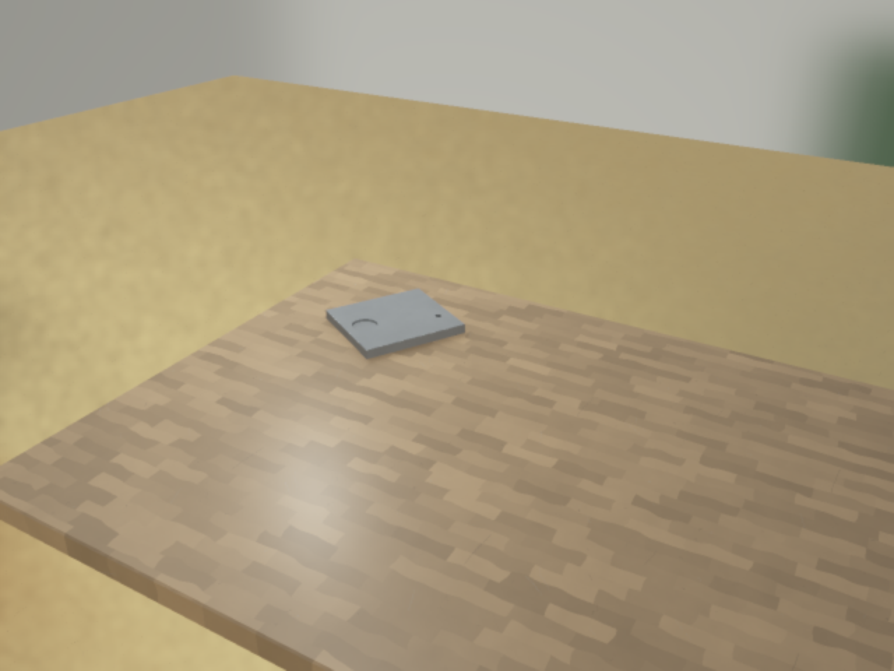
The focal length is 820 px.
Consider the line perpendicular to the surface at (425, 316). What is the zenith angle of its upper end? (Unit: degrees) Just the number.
0

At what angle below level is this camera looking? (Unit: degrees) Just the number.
28

